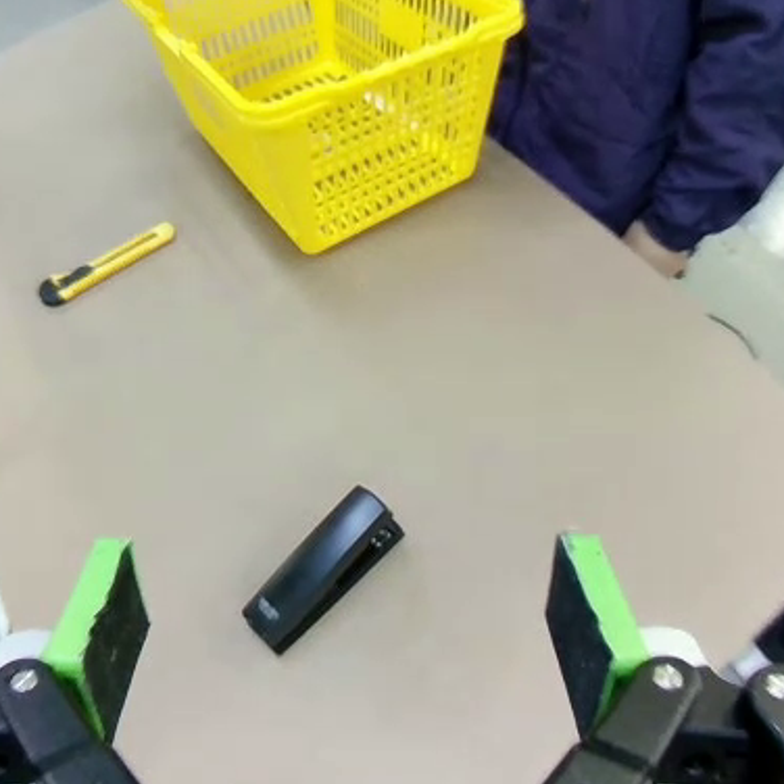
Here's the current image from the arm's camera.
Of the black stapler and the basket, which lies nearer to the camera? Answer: the black stapler
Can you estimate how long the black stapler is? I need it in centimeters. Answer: approx. 11.3cm
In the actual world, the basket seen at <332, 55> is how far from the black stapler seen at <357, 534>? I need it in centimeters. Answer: approx. 60.3cm
